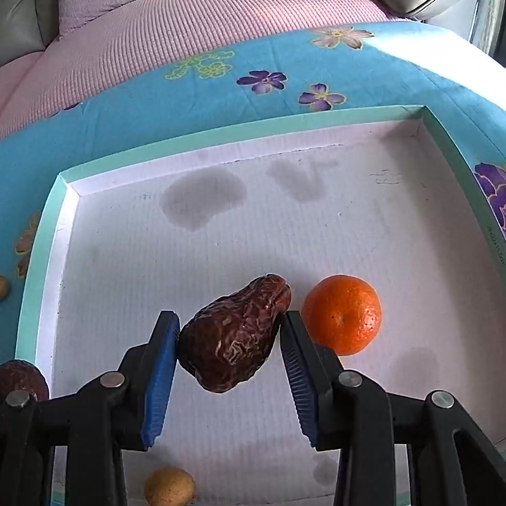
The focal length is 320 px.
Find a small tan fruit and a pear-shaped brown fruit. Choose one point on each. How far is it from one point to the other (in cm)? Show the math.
Small tan fruit: at (171, 488), depth ≈ 11.5 cm
Pear-shaped brown fruit: at (236, 340), depth ≈ 10.6 cm
Gap in the image plane ≈ 8.8 cm
Depth gap = 11.5 - 10.6 = 0.9 cm
Straight-line distance = √(gap in the image plane² + depth gap²) = √(8.8² + 0.9²) = 8.8 cm
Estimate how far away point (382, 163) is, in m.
0.20
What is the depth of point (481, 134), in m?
0.20
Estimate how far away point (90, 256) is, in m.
0.22
